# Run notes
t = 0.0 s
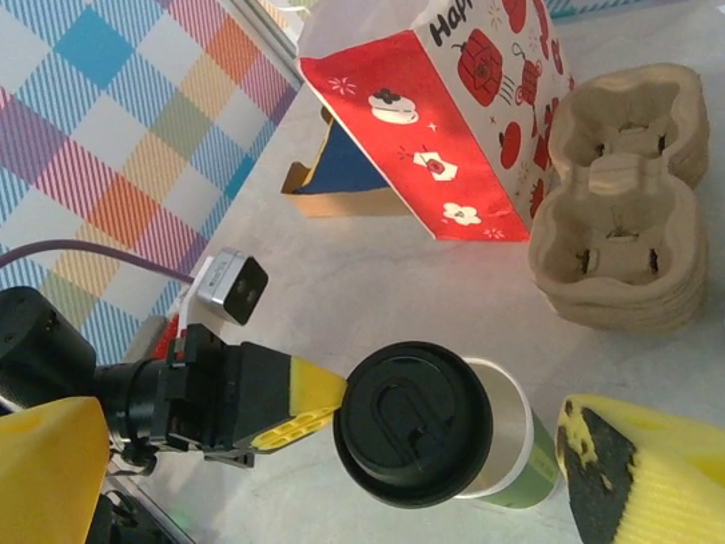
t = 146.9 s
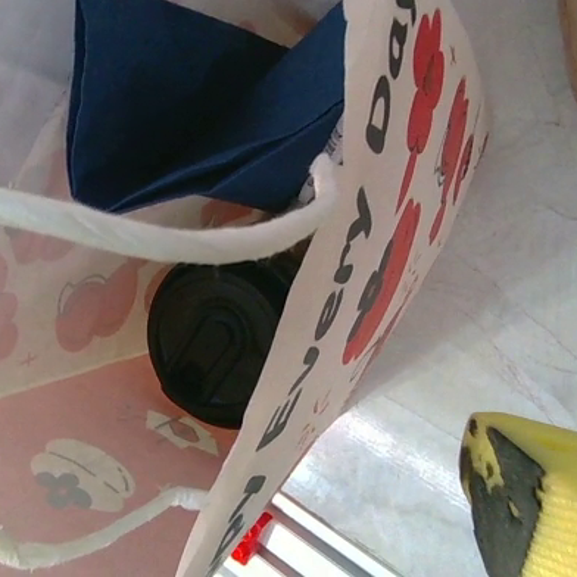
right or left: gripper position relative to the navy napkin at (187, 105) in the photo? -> Right
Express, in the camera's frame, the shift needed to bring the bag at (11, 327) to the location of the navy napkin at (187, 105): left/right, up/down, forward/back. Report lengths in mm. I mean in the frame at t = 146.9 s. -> Right 79 mm, then up 87 mm, then back 45 mm
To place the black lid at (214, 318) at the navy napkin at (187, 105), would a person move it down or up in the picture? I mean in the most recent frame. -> Up
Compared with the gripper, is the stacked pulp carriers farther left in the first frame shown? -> No
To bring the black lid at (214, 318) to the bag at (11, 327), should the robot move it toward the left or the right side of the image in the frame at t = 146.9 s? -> Left
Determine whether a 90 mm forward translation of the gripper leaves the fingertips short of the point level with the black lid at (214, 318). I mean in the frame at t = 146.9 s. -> Yes
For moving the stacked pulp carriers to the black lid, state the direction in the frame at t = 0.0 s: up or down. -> Down
